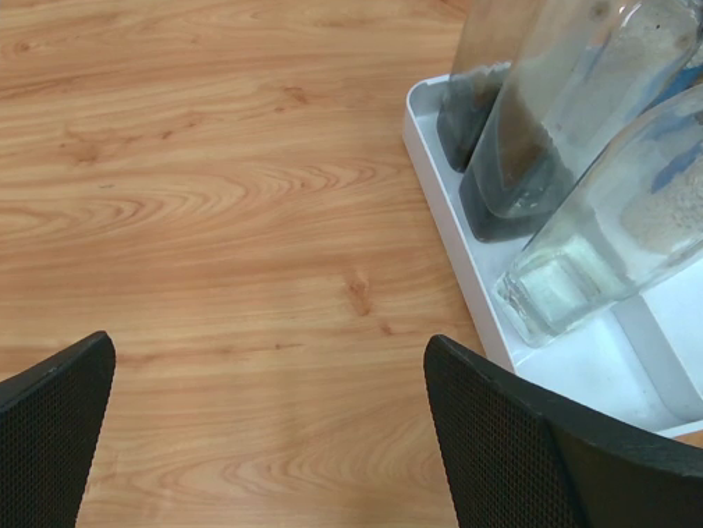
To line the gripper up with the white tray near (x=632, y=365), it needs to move 23 cm to the right.
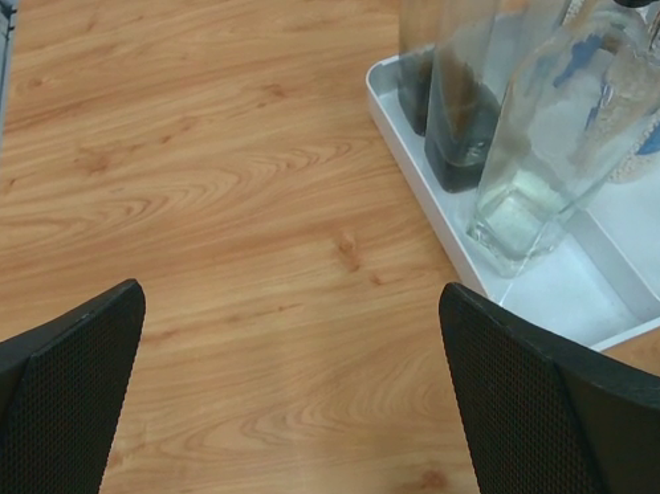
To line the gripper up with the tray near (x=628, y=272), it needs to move 23 cm to the right.
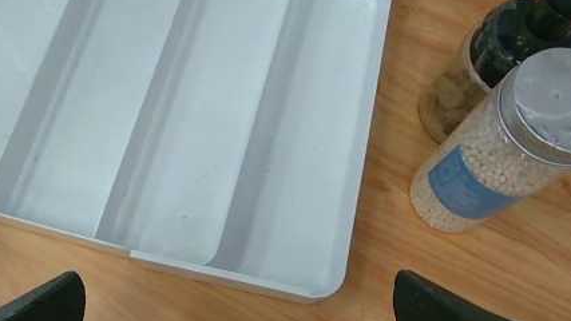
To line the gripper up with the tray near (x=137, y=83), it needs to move 8 cm to the left.
